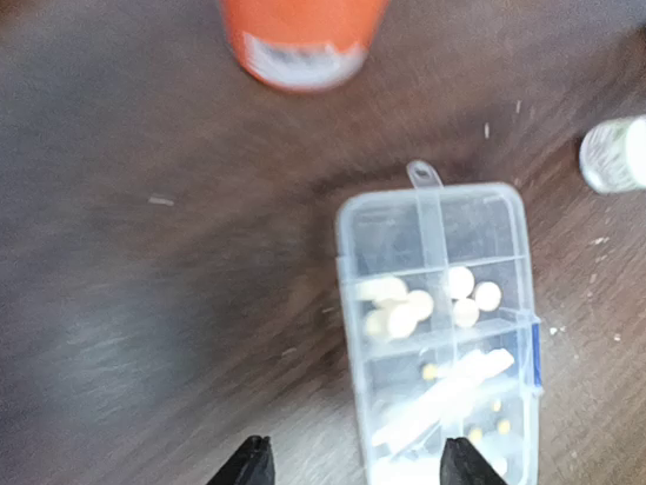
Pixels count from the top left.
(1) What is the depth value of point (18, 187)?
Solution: 13.3 centimeters
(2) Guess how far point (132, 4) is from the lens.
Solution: 14.2 centimeters
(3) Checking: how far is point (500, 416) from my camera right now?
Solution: 13.9 centimeters
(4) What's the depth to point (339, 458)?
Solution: 13.8 centimeters
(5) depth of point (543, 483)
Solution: 14.5 centimeters
